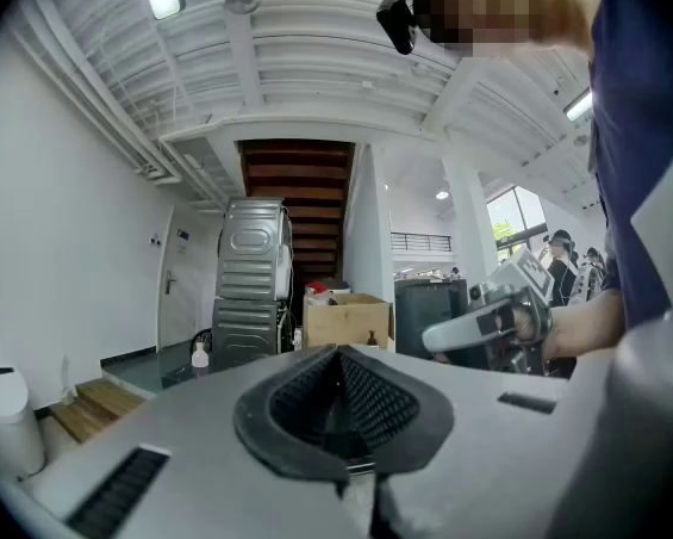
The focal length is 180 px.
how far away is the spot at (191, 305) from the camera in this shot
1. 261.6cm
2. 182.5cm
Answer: 1
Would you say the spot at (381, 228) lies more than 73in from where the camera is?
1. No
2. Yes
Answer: 1
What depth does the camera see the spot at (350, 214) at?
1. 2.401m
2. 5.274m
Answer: 1
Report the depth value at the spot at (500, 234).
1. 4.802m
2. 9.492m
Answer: 1
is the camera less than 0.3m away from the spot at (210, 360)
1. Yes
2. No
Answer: 2
